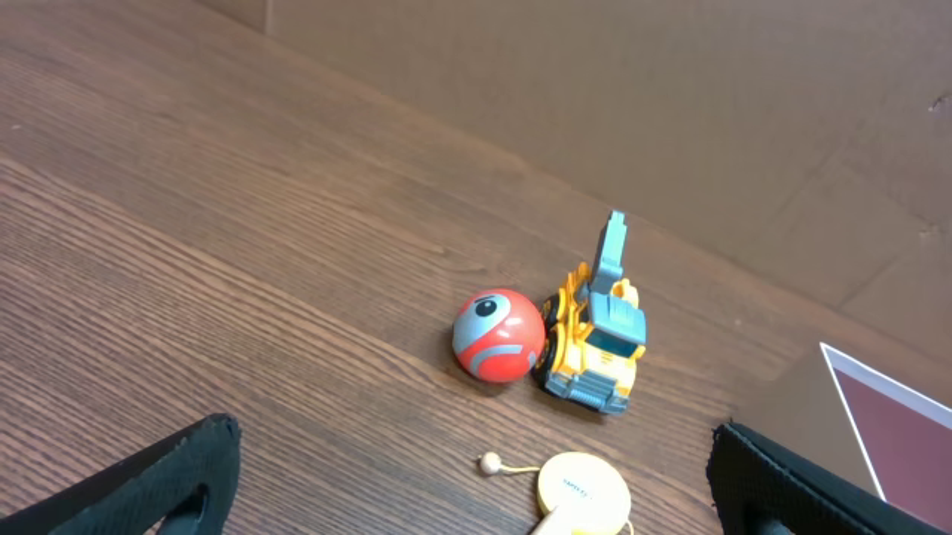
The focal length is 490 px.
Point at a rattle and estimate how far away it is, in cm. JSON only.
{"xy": [579, 488], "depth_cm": 26.3}
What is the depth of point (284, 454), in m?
0.235
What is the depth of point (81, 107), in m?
0.373
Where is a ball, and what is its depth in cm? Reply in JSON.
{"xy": [499, 335], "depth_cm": 28.1}
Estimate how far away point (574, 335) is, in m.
0.309
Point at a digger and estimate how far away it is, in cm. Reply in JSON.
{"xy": [598, 335], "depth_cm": 30.2}
